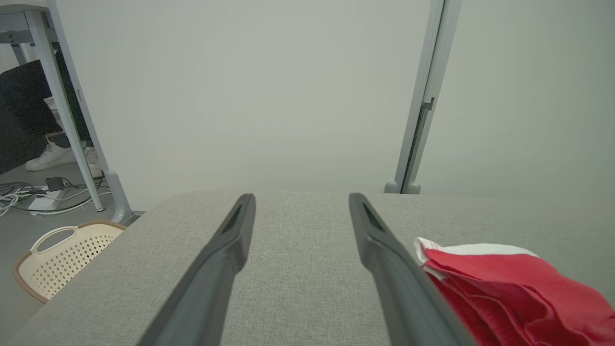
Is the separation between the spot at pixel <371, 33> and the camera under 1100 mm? yes
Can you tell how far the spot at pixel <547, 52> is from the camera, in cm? The spot at pixel <547, 52> sits about 58.4 cm away.
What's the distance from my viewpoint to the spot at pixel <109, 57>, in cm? Roughly 63.4 cm from the viewpoint.
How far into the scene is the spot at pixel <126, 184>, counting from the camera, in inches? It's about 32.9 in away.
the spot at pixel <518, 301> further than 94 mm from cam yes
